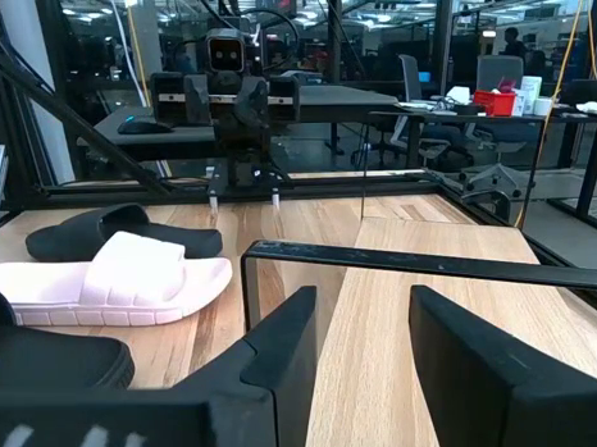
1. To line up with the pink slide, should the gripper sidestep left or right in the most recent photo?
Left.
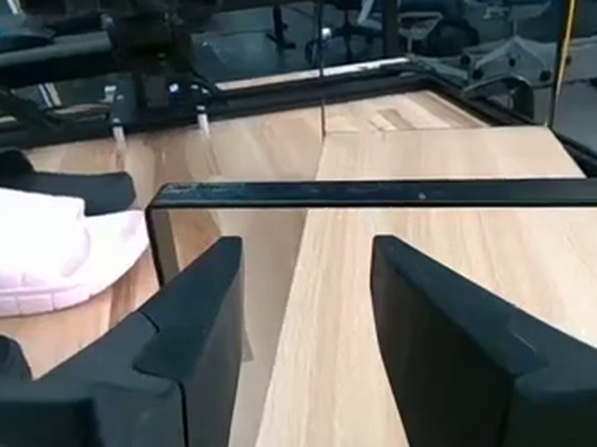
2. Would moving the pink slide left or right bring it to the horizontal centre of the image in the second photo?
Right.
